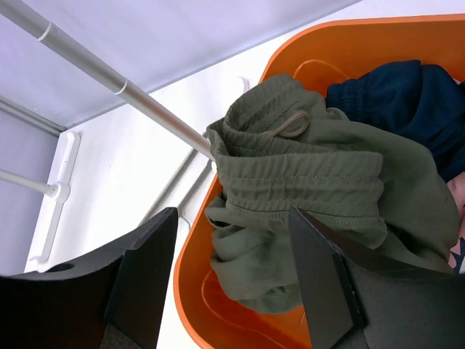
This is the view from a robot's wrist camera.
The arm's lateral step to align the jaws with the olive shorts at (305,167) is 0.053 m right.
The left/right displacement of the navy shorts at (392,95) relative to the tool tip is 0.160 m right.
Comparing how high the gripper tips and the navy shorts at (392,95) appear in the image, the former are lower.
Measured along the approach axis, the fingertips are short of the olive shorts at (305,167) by 0.056 m.
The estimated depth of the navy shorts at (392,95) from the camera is 0.282 m.
